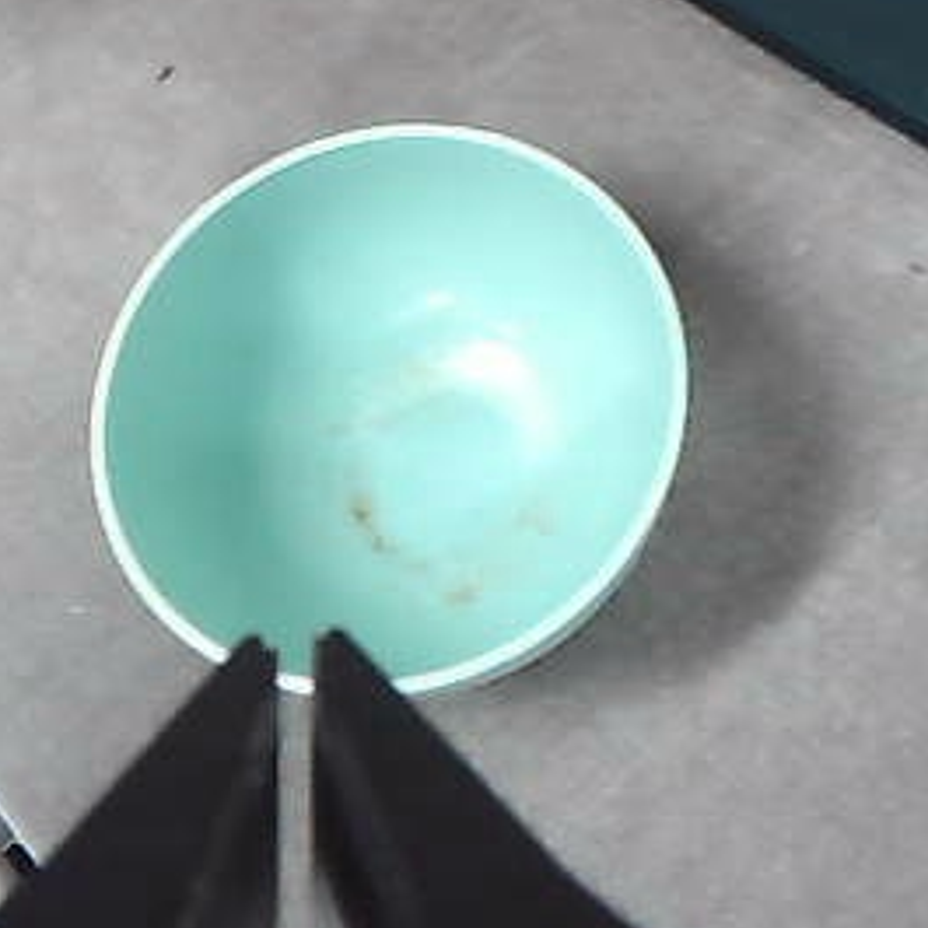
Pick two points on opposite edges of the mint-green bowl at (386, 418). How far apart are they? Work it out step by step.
True size ≈ 11.9 cm
Edge pixels: (96, 409), (684, 409)
Size in pixels = 684 − 96 = 588 px
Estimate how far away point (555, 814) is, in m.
0.318
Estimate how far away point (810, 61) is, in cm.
36.3
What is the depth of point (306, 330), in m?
0.362
